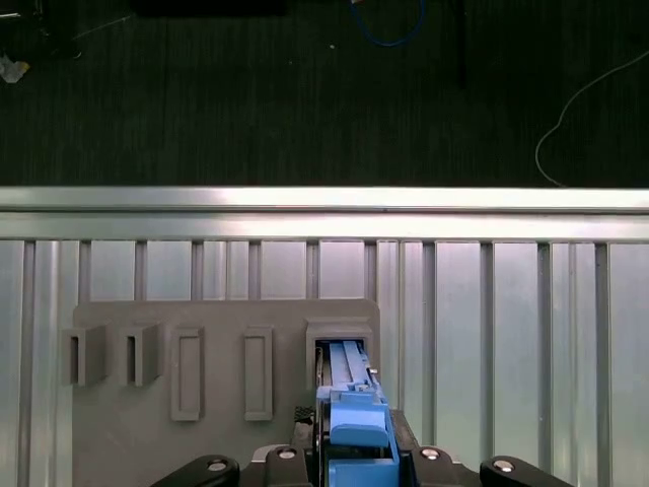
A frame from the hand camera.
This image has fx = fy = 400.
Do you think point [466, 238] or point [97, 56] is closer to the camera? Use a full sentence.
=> Out of point [466, 238] and point [97, 56], closest to the camera is point [466, 238].
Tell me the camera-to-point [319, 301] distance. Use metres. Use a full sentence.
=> The estimated depth of point [319, 301] from the camera is 0.270 metres.
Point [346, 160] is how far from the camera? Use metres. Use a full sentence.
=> Measured from the camera, point [346, 160] is 1.088 metres away.
